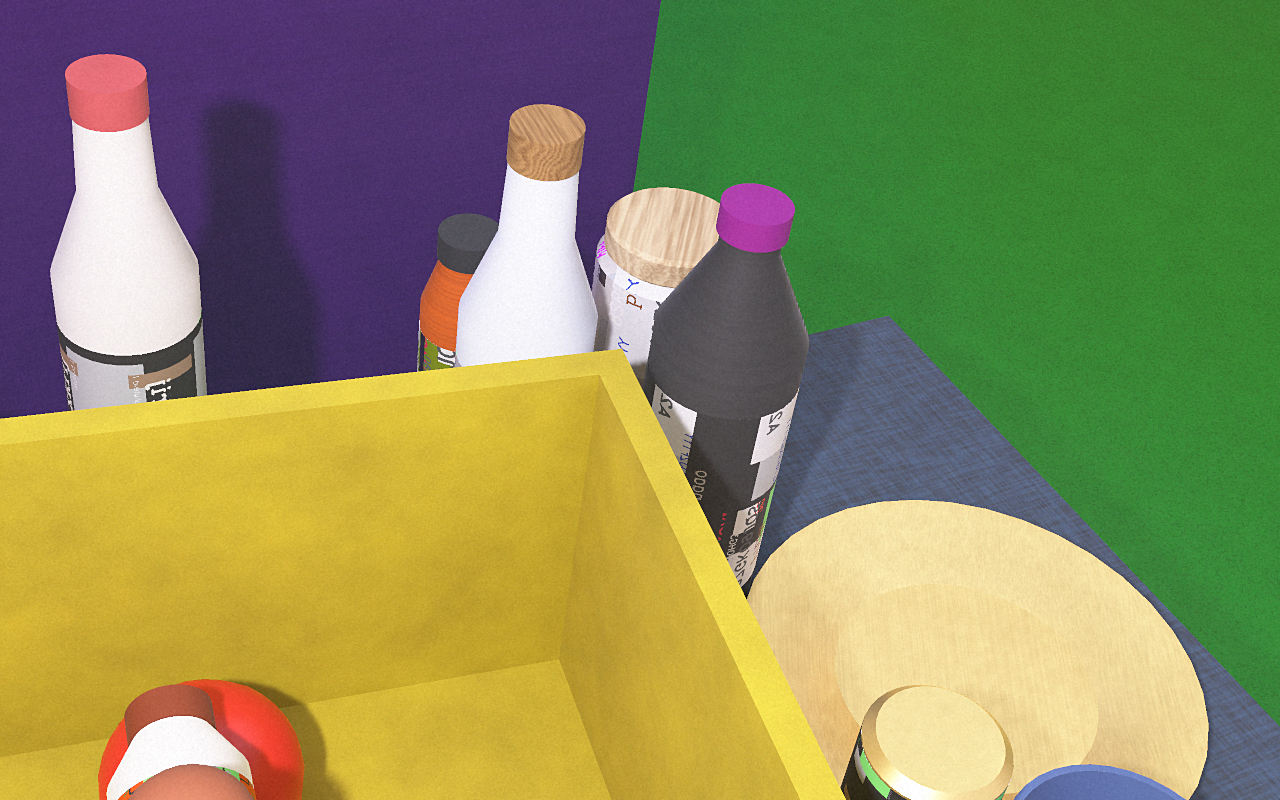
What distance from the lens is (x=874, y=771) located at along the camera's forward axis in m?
0.545

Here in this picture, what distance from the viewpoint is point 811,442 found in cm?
86.8

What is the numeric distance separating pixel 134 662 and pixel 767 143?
2.008 m

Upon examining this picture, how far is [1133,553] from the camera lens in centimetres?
192.7

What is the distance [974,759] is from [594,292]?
298mm

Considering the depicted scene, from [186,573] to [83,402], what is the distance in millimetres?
124

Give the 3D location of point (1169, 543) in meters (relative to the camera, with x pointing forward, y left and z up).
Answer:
(1.948, -0.638, -0.173)

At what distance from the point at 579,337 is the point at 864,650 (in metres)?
0.207

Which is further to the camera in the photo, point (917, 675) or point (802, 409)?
point (802, 409)

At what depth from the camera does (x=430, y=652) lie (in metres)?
0.694

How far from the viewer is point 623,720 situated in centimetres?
64.2

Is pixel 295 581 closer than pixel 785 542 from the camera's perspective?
Yes

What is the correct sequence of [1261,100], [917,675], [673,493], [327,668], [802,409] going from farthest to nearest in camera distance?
[1261,100] → [802,409] → [917,675] → [327,668] → [673,493]

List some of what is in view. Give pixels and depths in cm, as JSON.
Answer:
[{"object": "bottle", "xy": [122, 254], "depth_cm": 65.3}]

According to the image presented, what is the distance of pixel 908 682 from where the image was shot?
0.742 m

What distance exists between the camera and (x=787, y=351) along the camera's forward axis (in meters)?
0.668

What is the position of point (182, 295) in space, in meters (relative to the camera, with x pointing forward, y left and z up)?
(0.675, 0.191, 0.044)

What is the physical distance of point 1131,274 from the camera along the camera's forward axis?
2387 millimetres
